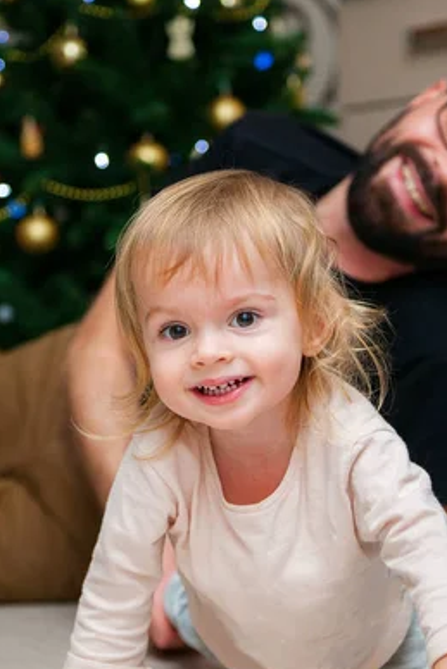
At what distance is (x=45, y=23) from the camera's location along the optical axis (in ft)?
8.52

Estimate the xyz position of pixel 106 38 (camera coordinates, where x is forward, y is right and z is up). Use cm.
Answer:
(252, -23, 57)

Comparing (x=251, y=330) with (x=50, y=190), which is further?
(x=50, y=190)

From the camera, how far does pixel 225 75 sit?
8.17 ft

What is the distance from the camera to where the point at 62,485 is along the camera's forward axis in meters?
1.61

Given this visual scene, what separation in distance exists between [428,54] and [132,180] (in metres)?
0.64

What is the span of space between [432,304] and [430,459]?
0.64 ft

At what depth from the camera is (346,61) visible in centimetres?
275

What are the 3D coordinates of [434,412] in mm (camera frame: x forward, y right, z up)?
(1342, 223, -83)

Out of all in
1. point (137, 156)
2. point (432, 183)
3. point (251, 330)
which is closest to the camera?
point (251, 330)

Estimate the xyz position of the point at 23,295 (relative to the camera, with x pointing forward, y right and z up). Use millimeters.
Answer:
(2500, -390, 75)

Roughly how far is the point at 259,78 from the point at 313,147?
3.10 feet

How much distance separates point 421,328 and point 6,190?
1.35 m

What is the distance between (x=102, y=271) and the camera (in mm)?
2529

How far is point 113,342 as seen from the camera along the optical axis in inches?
58.1

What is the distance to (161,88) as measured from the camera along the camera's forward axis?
2.48m

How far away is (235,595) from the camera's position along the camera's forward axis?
96 cm

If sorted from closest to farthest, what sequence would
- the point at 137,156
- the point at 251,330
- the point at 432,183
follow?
the point at 251,330 → the point at 432,183 → the point at 137,156

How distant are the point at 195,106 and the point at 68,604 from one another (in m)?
1.19

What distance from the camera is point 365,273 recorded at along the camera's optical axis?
4.77 ft

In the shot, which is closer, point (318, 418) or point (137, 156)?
point (318, 418)

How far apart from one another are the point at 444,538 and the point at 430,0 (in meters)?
1.86

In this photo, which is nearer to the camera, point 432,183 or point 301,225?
point 301,225
